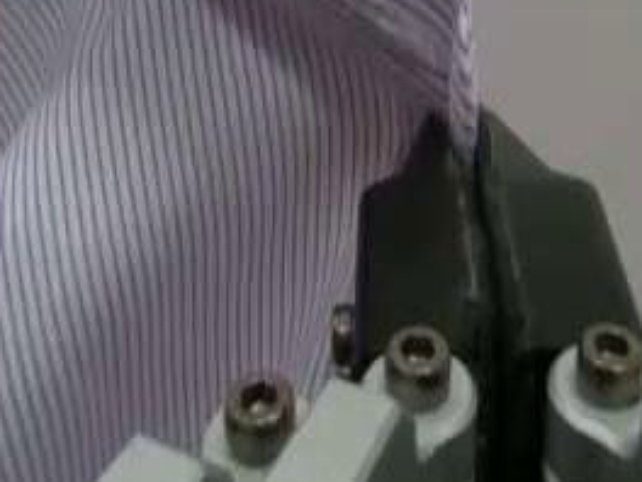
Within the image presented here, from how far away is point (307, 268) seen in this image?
0.167m

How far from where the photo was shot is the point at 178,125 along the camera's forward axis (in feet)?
0.533

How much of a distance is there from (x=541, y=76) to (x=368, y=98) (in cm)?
41.7

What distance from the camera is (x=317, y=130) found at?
0.161 meters

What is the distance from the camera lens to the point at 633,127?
0.527m

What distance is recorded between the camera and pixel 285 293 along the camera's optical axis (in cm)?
16.9

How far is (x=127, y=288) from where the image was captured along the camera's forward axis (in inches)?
6.47

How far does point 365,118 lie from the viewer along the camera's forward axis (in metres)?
0.157

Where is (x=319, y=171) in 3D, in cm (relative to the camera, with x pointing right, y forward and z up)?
(0.0, 16.2, 1.1)

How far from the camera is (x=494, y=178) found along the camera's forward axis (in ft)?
0.424

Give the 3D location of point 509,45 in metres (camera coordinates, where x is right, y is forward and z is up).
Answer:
(0.134, 0.545, 0.104)

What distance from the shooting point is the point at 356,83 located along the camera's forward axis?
0.513 ft

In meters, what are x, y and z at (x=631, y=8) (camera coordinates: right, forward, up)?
(0.214, 0.520, 0.120)
